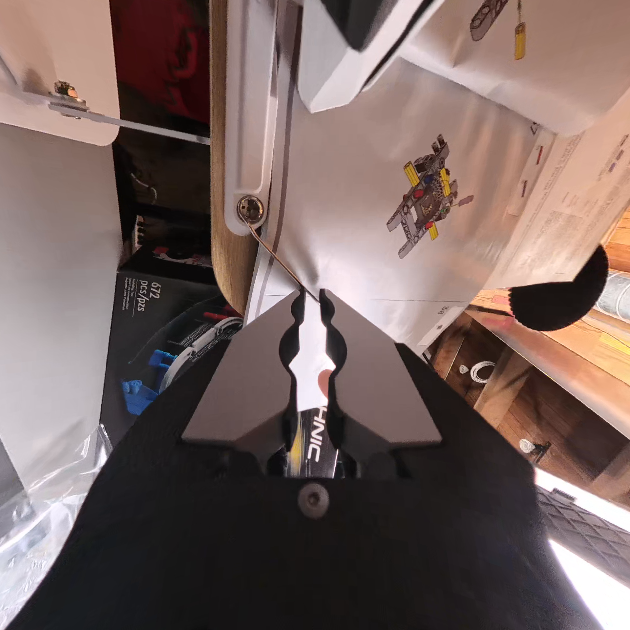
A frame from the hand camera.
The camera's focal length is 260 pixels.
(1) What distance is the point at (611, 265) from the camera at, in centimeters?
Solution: The depth is 227.0 cm.
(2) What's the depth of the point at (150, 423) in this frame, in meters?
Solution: 0.067 m.
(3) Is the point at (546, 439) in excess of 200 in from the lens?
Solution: no
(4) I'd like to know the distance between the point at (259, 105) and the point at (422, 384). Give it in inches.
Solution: Best guess: 4.3 in.
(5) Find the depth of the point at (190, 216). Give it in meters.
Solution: Estimated at 0.357 m.
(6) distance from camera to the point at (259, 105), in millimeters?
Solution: Roughly 93 mm.
